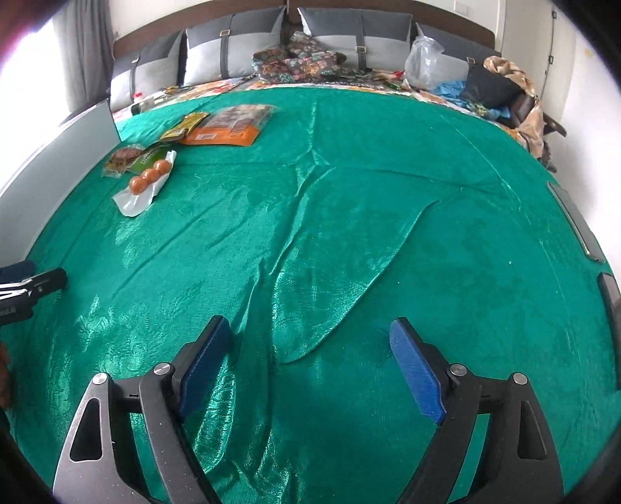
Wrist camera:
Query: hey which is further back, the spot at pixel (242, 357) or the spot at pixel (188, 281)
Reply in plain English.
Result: The spot at pixel (188, 281) is the more distant one.
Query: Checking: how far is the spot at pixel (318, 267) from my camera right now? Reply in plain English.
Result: Roughly 14.1 centimeters.
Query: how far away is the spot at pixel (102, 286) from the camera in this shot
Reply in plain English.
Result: It's 12.9 centimeters away.
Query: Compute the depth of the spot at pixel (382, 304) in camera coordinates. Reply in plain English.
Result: The depth is 12.6 centimeters.
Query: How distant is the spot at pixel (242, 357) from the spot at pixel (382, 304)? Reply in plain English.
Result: Around 7.9 centimeters.
